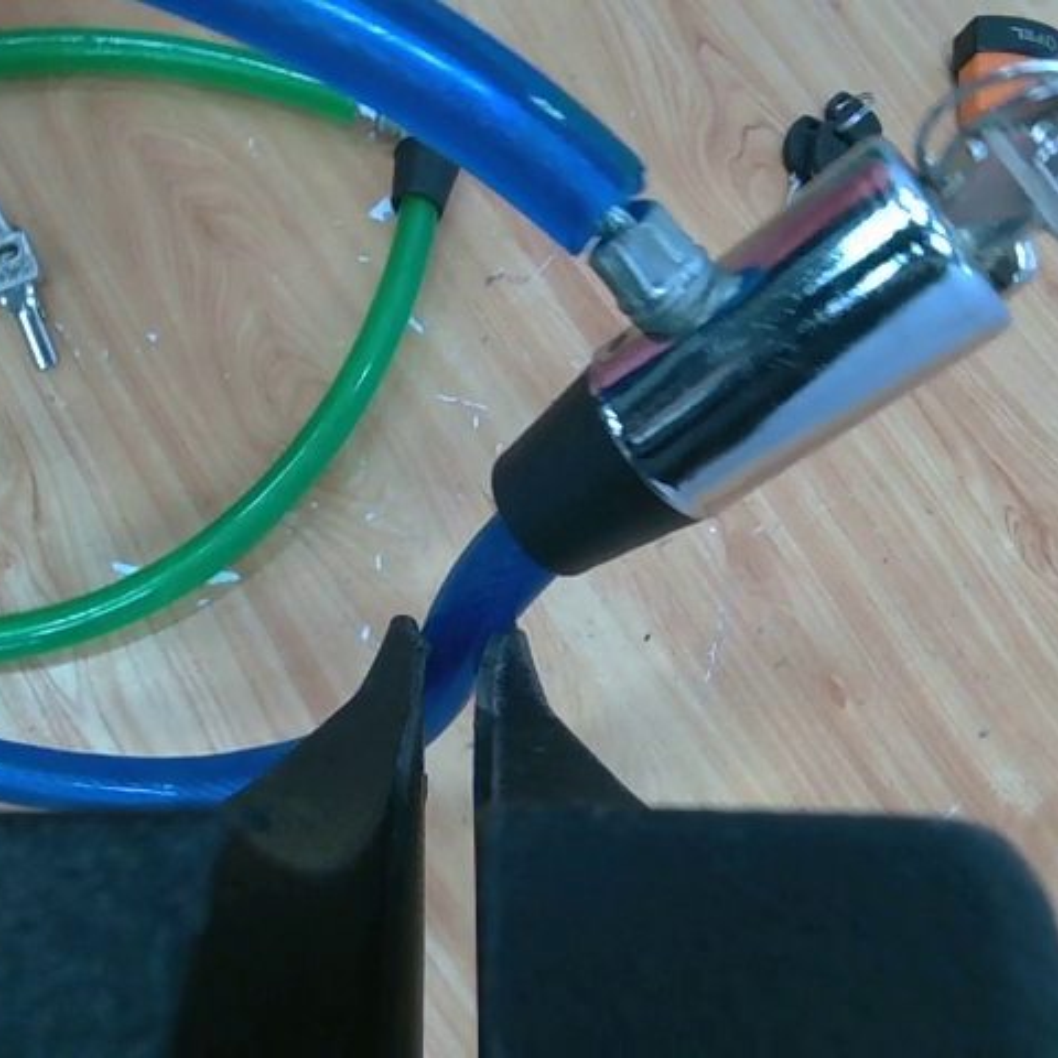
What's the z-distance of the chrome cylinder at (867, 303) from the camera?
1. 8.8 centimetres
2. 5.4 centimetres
1
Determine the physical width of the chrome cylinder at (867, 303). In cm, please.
2.1 centimetres.
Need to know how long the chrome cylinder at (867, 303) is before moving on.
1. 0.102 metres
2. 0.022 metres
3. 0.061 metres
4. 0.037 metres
4
